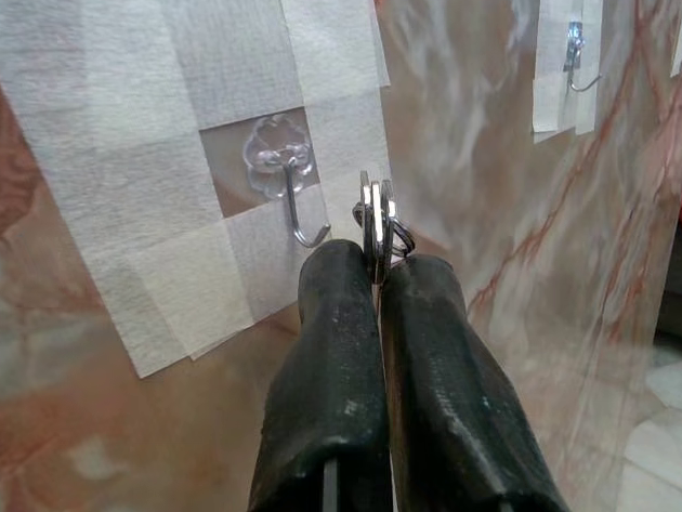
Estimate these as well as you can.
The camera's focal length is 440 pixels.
Find which of the hook at <291, 198> and the surface at <135, 265> lies farther from the camera. Answer: The hook at <291, 198>.
Which one's nearer, the keys at <376, 217> or the surface at <447, 97>? Answer: The keys at <376, 217>.
Along the viewing direction, how far away is the surface at <173, 48>? Answer: About 9.5 cm.
